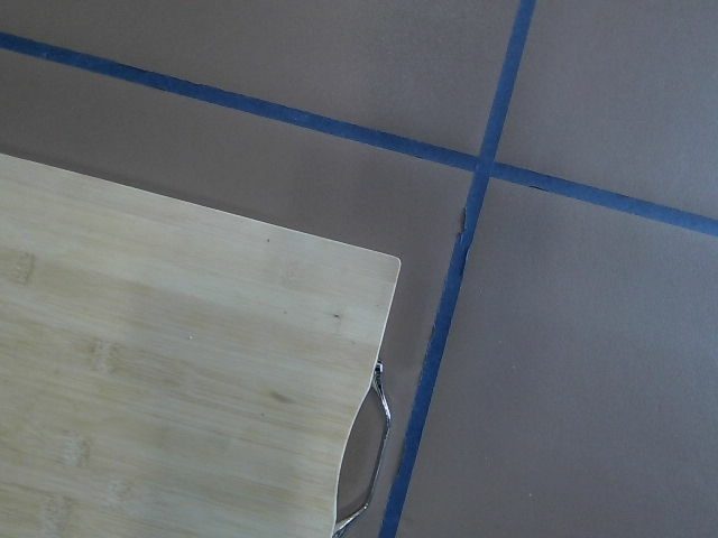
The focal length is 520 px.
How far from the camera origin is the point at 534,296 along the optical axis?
0.328m

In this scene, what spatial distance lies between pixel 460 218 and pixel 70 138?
9.96 inches

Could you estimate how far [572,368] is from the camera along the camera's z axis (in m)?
0.327

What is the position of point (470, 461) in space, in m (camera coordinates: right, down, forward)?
(0.069, 0.121, 0.324)

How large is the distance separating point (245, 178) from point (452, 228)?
0.444 feet

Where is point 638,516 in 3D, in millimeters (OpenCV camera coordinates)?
(174, 156, 323)

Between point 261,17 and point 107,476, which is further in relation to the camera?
point 261,17

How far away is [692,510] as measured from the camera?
324 millimetres

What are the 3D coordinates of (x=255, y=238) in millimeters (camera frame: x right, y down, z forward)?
(-65, -18, 319)

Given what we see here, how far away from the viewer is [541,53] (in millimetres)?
335

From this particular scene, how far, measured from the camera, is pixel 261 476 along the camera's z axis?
31.0cm

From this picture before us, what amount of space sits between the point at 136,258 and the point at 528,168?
0.826ft

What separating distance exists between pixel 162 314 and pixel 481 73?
252mm

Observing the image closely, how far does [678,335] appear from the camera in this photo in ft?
1.078

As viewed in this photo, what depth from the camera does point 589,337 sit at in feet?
1.076

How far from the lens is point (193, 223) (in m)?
0.320

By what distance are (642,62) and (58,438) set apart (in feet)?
1.422

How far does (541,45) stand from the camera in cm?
33.5

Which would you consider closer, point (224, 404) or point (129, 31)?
point (224, 404)
